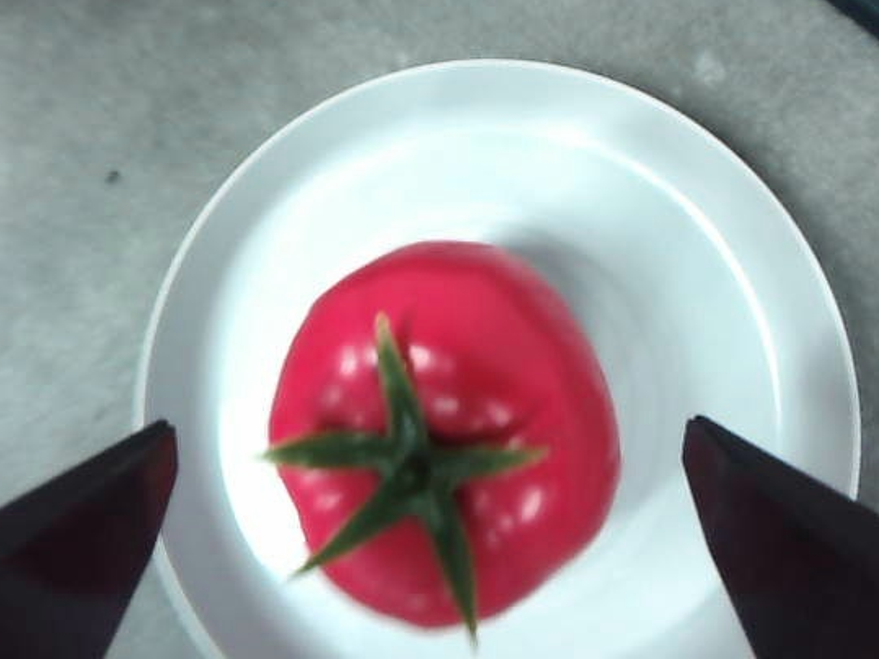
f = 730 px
In the tool frame, the plate near (693, 252) is offset from the fingertips by 0.068 m right, 0.005 m up and 0.078 m forward.
